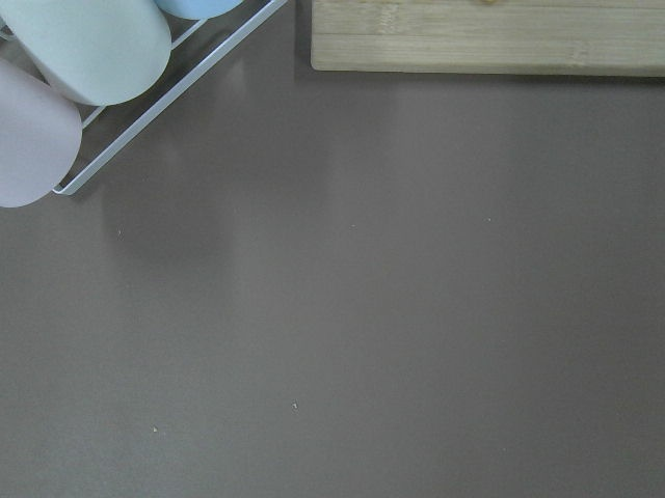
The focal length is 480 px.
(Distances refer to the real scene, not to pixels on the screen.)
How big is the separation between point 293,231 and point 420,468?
0.672 feet

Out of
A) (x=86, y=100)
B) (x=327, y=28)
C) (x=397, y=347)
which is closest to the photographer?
(x=86, y=100)

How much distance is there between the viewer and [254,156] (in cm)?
36.1

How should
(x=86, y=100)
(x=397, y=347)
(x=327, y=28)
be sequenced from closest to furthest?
(x=86, y=100) → (x=327, y=28) → (x=397, y=347)

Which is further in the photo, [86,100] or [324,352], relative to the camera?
[324,352]

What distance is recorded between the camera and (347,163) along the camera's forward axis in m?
0.359

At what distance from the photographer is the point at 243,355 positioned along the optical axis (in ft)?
1.210

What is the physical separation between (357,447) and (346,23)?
0.312 meters

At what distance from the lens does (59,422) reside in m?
0.376

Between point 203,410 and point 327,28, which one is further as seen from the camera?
point 203,410

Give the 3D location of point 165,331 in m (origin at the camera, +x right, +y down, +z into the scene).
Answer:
(-0.128, 0.061, 0.370)

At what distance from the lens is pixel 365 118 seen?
1.172ft

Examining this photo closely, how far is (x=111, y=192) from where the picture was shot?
1.202 ft

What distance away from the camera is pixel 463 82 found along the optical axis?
35.4 cm

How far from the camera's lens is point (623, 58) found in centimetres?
33.3

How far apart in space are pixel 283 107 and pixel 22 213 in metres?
0.216

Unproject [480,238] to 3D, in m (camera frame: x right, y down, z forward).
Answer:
(0.109, -0.010, 0.359)

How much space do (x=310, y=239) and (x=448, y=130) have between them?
130 mm

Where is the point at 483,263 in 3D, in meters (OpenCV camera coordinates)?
(0.112, 0.008, 0.360)

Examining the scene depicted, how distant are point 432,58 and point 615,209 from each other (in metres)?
0.174

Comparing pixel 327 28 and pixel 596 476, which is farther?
pixel 596 476

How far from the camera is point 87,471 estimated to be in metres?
0.377

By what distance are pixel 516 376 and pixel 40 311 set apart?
14.47 inches
